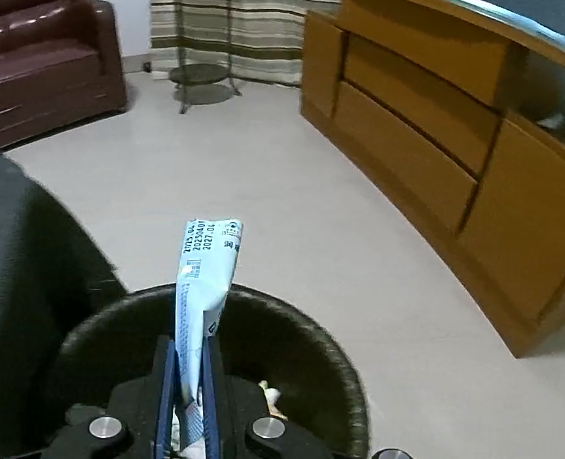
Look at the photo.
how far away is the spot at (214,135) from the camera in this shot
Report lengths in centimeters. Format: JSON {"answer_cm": 155.9}
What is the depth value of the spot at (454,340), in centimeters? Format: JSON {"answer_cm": 90.0}
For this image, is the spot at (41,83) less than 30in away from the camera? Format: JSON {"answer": false}
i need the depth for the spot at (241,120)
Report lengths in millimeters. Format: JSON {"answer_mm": 1677}
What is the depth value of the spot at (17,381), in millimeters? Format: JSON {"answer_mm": 179}
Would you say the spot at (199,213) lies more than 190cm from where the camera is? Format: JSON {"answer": false}
